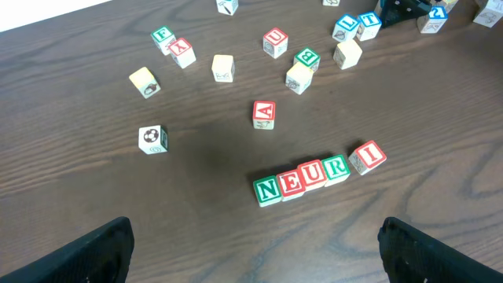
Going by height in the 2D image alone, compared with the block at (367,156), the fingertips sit lower.
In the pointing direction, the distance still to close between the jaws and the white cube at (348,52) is 0.341 m.
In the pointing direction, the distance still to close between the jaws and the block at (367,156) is 0.213 m.
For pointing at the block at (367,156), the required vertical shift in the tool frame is down.
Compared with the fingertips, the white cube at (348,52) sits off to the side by 0.146 m to the right.
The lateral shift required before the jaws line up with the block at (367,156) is 0.146 m to the right.
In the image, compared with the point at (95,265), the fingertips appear higher.
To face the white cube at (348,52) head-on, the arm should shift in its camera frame up.
